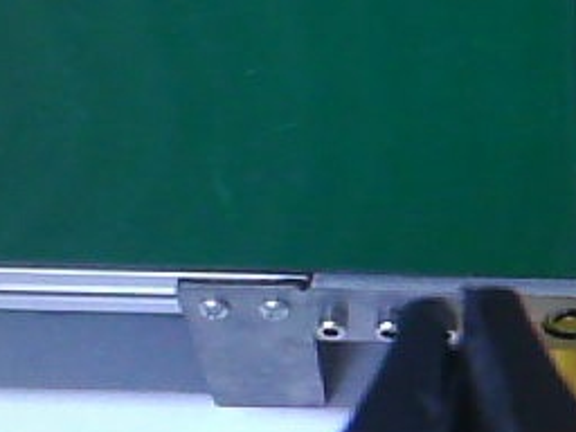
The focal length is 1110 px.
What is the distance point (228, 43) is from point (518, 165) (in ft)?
0.313

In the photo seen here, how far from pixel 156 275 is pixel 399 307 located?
62mm

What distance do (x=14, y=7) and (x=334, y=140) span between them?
11.0cm

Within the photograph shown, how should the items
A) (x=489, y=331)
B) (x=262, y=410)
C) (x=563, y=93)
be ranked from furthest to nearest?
(x=262, y=410) > (x=563, y=93) > (x=489, y=331)

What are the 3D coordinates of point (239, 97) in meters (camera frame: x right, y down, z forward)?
(-0.014, -0.034, 0.320)

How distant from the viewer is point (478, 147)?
302 millimetres

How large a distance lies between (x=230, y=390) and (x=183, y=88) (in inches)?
3.48

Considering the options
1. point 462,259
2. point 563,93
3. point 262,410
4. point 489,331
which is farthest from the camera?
point 262,410

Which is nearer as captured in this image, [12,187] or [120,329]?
[12,187]

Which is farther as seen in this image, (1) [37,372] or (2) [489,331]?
(1) [37,372]

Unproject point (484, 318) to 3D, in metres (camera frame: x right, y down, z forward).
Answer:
(0.019, 0.010, 0.106)

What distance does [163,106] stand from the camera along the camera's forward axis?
1.053 ft

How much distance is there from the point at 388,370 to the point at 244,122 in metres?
0.223

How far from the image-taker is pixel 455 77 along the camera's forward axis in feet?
1.039

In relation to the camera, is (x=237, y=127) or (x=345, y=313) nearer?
(x=345, y=313)

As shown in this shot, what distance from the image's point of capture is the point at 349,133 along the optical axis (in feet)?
1.015

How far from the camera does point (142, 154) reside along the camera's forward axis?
313 millimetres

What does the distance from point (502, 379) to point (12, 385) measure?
28.4 centimetres

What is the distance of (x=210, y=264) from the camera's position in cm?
29.1

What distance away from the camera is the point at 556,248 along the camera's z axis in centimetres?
28.1

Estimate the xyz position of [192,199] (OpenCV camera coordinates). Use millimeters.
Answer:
(-25, -5, 302)

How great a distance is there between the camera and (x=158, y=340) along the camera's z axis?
0.354m

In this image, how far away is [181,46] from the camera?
0.334 metres
